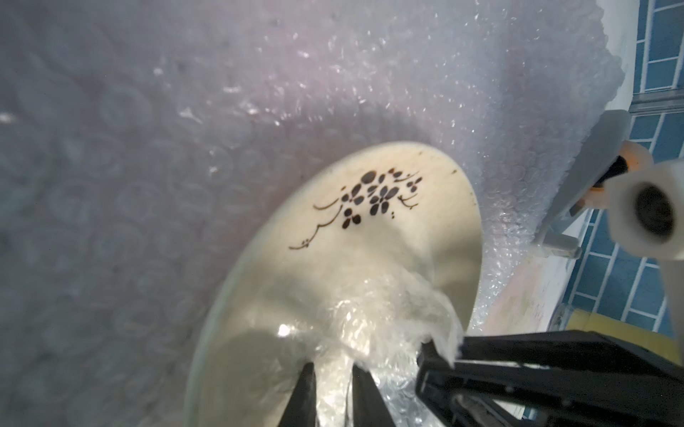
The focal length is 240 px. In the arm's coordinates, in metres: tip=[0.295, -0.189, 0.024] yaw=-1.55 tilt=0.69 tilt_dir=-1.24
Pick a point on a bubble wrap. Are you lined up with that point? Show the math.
Bubble wrap: pixel (185, 129)
Spot straight below the gripper: (336, 354)
Error right in the image: about -0.038 m
Error up in the image: about 0.079 m
Image right, in the arm's axes = (cos(yaw), sin(yaw)) = (cos(-1.55), sin(-1.55)) = (0.021, -1.000)
Image up, in the arm's axes = (-sin(yaw), cos(yaw)) = (1.000, 0.021)
Move = error right * image right + error up * image up = -0.038 * (0.021, -1.000) + 0.079 * (1.000, 0.021) = (0.078, 0.040) m
Goal = tip + move = (0.295, -0.189) + (0.078, 0.040) = (0.373, -0.149) m
Length of the move = sqrt(0.078^2 + 0.040^2) = 0.088 m
Lined up (within 0.02 m)? 0.088 >= 0.02, so no
